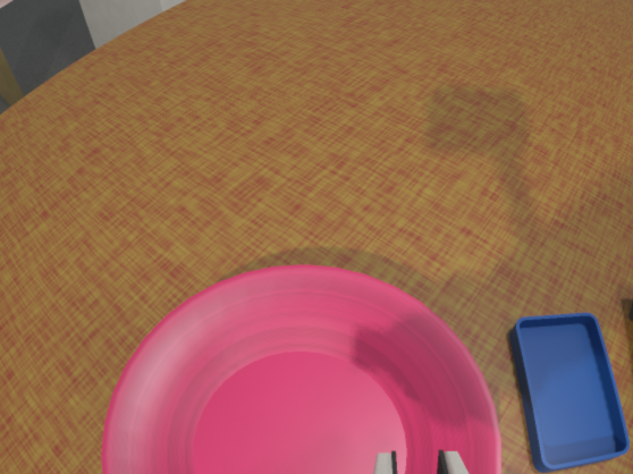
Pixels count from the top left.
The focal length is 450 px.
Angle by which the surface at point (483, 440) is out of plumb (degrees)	60
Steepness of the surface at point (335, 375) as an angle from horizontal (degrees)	0
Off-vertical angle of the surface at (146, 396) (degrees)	60
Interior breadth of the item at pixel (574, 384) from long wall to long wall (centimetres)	4.2
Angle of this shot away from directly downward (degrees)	38
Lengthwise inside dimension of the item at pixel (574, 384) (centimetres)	6.9
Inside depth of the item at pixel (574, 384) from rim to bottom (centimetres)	0.9
